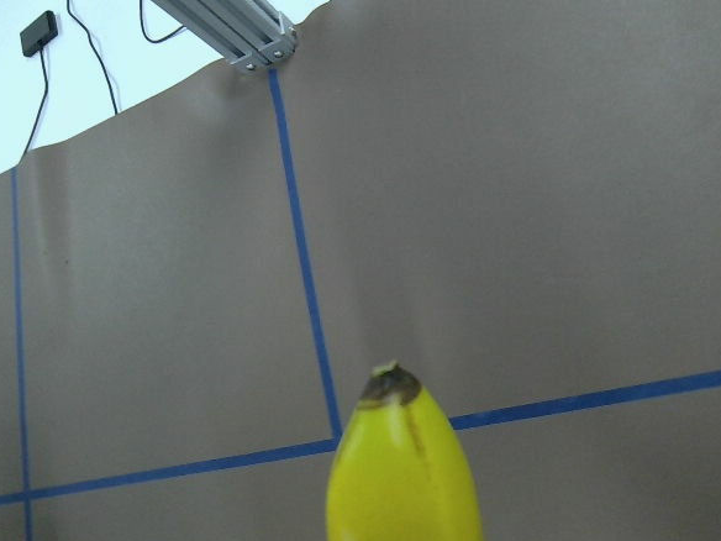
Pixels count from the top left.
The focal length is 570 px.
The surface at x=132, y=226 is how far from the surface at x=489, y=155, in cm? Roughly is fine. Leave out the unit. 39
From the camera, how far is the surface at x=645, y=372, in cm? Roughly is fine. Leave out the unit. 39
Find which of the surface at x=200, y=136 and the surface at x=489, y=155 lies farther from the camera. surface at x=200, y=136
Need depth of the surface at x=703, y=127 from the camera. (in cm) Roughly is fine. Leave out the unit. 40
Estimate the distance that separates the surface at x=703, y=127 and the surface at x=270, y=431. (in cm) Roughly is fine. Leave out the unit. 42
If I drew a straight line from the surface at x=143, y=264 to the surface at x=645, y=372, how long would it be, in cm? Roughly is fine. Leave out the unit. 48
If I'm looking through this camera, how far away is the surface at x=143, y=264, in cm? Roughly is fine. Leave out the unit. 61
